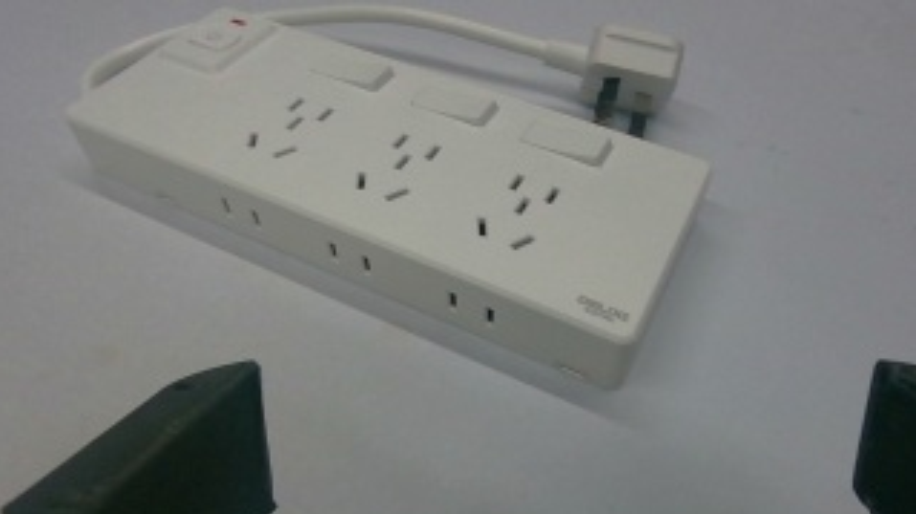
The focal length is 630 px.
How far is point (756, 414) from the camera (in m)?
0.19
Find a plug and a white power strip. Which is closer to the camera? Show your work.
Plug: pixel (630, 76), depth ≈ 23.8 cm
White power strip: pixel (478, 205), depth ≈ 19.8 cm
Compare the depths: 19.8 < 23.8
Closer to the camera: white power strip
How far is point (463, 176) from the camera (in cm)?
20.5
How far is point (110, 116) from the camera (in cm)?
21.8
